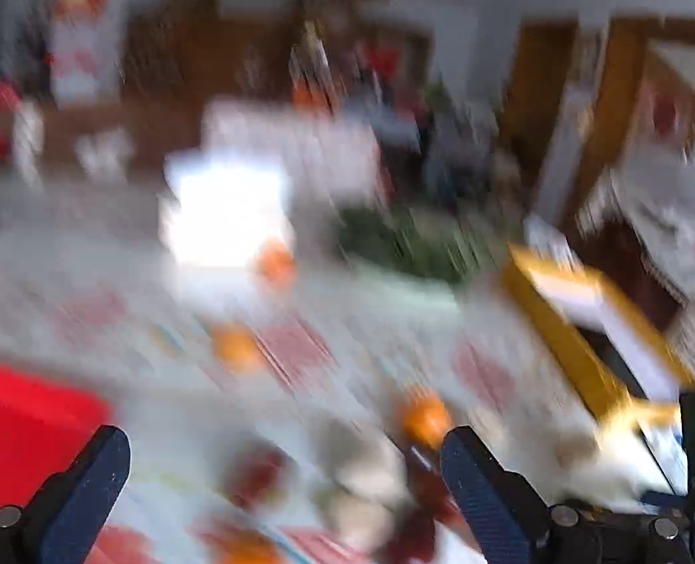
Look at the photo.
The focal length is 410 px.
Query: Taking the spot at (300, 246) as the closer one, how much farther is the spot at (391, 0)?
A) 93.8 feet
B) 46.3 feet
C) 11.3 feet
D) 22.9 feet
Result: C
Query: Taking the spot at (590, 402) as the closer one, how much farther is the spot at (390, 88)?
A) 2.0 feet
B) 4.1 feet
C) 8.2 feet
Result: C
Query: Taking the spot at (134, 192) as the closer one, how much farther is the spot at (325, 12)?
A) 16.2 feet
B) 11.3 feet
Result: B
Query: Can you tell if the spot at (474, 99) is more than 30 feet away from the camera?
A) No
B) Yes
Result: A
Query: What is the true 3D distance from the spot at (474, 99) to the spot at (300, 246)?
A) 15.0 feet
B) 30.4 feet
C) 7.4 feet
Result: A
